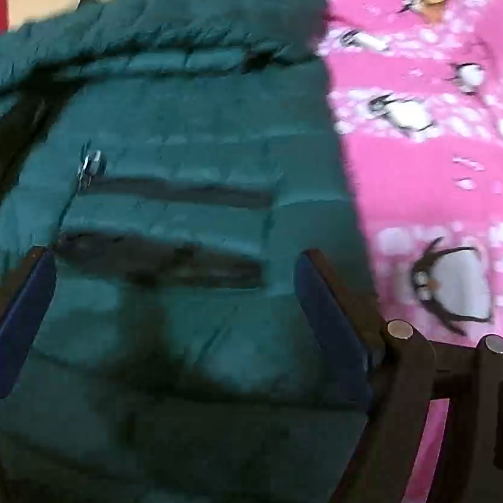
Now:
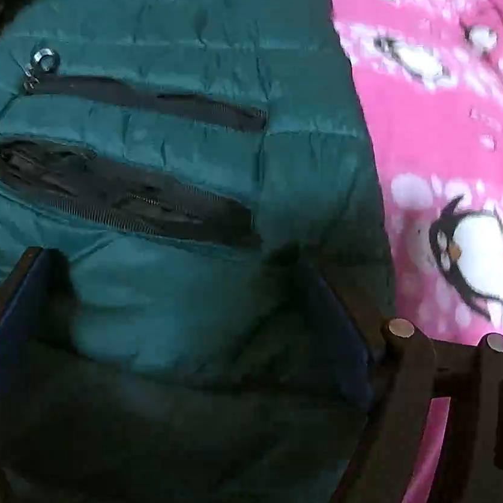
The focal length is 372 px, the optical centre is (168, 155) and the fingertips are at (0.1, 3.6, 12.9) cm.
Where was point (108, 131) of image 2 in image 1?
[151, 219]
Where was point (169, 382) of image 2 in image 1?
[188, 400]
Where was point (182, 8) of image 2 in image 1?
[200, 104]
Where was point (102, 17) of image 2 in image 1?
[135, 117]
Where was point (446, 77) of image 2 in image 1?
[433, 126]
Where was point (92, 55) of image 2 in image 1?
[132, 156]
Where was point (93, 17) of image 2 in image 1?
[127, 118]
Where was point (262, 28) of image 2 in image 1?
[266, 114]
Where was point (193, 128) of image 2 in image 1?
[215, 211]
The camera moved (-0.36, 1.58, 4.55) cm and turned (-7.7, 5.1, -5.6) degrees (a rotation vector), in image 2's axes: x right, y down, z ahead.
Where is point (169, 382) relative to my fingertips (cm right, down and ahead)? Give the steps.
In image 1: (188, 400)
Lens distortion: too large to triangulate
Depth ≈ 8.7 cm
Right of the camera ≈ 0.0 cm
Down from the camera ≈ 6.1 cm
Offset = (right, down, depth) - fingertips = (0.0, 6.1, 8.7) - (0.1, 3.6, 12.9) = (-0.1, 2.5, -4.2) cm
If I closed now, would that point be between the fingertips? maybe
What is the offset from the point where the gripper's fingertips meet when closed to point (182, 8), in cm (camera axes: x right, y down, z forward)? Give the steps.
In image 1: (200, 104)
Lens distortion: too large to triangulate
Depth ≈ 20.7 cm
Right of the camera ≈ 0.8 cm
Down from the camera ≈ -8.7 cm
Offset = (right, down, depth) - fingertips = (0.8, -8.7, 20.7) - (0.1, 3.6, 12.9) = (0.7, -12.3, 7.8) cm
If I closed now, would that point be between the fingertips? no
